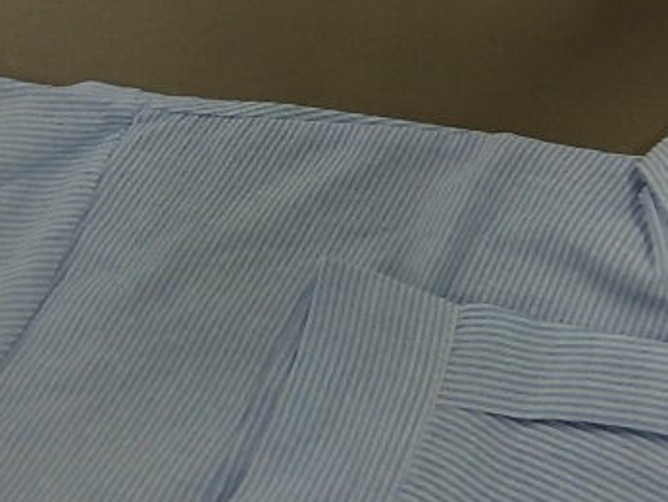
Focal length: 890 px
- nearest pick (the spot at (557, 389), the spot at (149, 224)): the spot at (557, 389)
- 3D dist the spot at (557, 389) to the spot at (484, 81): 11.3 cm
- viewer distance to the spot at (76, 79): 33.3 cm
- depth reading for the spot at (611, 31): 31.2 cm
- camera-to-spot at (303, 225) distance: 29.5 cm
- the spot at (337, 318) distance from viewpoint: 27.9 cm
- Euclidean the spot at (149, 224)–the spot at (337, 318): 7.3 cm
